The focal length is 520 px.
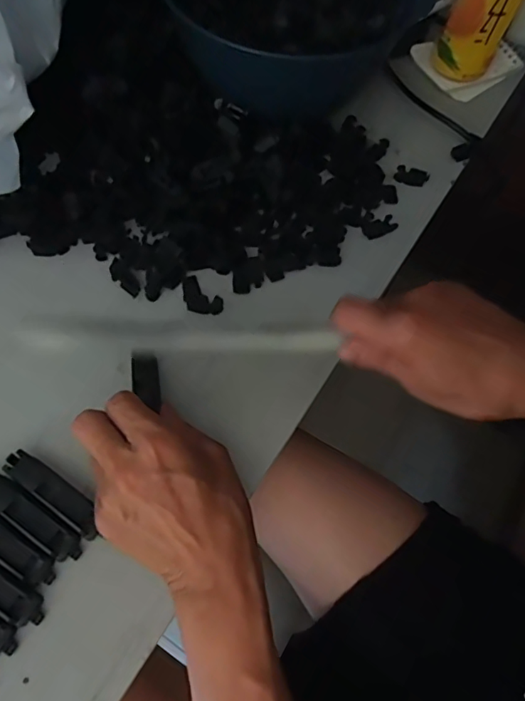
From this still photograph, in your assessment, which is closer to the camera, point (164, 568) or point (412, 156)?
point (164, 568)

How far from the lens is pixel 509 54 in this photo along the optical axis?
55.1 cm

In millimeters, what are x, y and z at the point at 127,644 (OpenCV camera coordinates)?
(-76, 164, 297)

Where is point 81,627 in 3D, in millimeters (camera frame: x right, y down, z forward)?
(-102, 156, 298)

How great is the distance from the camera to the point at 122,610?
30.2 centimetres

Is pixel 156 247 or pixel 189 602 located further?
pixel 156 247

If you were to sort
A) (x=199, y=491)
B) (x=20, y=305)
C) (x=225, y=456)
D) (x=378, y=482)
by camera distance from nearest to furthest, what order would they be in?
(x=199, y=491) < (x=225, y=456) < (x=20, y=305) < (x=378, y=482)

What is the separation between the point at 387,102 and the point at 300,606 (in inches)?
19.11

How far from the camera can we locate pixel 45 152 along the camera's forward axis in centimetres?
43.6

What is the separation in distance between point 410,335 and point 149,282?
0.201 metres

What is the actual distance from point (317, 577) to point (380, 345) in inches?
9.07

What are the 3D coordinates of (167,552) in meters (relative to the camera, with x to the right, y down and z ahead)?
(-0.050, 0.105, 0.276)

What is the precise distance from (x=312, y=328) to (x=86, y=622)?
0.214m

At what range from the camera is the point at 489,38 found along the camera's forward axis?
0.482 meters

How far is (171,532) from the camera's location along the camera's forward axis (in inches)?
10.75

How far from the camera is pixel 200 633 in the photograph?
0.882 feet

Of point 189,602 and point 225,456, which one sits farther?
point 225,456

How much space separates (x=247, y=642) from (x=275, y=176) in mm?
325

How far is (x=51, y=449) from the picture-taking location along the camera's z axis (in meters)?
0.333

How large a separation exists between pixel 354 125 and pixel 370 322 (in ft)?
0.874

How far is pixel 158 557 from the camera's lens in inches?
10.99

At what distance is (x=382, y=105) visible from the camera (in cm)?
49.5

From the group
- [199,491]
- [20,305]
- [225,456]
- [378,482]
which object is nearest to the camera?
[199,491]
